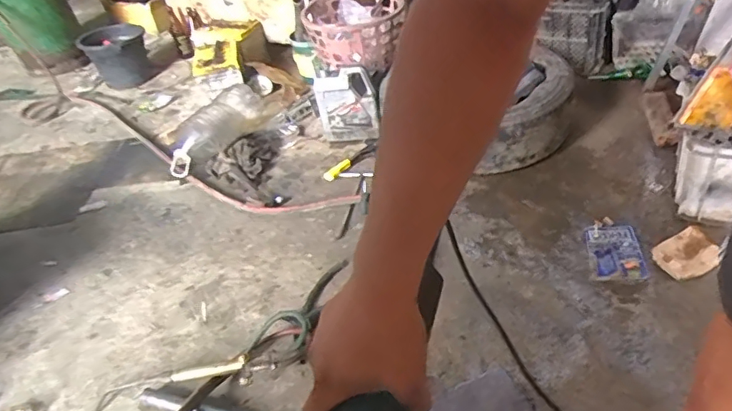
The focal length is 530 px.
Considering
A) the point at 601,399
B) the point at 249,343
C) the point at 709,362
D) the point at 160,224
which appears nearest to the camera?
the point at 709,362

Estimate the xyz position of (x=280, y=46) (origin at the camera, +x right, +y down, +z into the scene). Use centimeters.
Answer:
(-36.9, -71.2, 240.8)

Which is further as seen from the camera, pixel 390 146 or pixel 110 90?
pixel 110 90

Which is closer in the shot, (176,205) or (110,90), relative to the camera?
(176,205)

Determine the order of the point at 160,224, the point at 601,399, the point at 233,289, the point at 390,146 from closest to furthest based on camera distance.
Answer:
the point at 390,146
the point at 601,399
the point at 233,289
the point at 160,224

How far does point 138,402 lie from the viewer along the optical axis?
4.001 ft

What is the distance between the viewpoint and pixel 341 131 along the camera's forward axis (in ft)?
6.080

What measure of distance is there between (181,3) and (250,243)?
136.0 cm

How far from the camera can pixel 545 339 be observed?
1152 mm

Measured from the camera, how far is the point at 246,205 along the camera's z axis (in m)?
1.627

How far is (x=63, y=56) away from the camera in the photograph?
250.7 centimetres

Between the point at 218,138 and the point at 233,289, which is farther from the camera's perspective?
the point at 218,138

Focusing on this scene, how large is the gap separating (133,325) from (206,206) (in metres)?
0.416

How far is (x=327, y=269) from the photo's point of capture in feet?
4.692

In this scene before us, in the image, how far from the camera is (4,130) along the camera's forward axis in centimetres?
211.3

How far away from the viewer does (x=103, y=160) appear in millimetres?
1947

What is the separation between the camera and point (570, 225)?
1.414 m

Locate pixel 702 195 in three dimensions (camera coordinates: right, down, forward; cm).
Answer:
(86.0, -2.4, 126.3)

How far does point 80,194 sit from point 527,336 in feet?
4.698

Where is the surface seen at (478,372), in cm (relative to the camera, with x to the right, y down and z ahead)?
(23.9, 34.8, 111.0)

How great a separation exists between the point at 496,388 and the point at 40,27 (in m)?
2.382

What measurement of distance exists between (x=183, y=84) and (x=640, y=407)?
2.062m

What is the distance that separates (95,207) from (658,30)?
2099mm
